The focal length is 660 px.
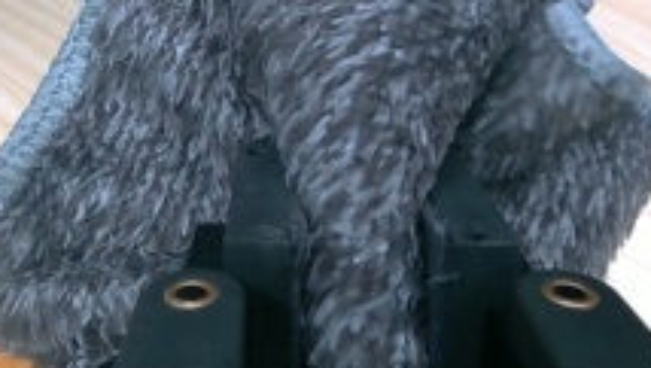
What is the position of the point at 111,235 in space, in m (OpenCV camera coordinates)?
(-0.030, 0.007, 0.091)

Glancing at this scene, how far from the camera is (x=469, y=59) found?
0.286 ft

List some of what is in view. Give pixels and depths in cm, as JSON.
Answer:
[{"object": "grey cloth", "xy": [357, 83], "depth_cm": 8.1}]

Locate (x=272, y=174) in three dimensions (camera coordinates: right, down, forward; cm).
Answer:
(-0.7, -0.1, 8.6)

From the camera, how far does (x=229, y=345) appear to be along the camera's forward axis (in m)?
0.062

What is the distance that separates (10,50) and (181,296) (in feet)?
0.757

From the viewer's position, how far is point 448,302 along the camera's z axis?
7.6 cm

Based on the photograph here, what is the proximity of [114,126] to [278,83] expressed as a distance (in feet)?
0.083

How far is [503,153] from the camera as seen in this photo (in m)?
0.098

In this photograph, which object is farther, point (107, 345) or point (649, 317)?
point (649, 317)

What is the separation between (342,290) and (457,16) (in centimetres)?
3.8

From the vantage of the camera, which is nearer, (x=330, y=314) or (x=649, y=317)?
(x=330, y=314)

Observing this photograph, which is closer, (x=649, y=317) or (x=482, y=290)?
(x=482, y=290)

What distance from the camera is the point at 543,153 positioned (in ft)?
0.324

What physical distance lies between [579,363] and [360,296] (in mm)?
25

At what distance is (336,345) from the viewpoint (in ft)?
0.255

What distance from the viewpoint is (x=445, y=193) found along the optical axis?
0.085 meters

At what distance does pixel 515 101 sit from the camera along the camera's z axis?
9.7cm
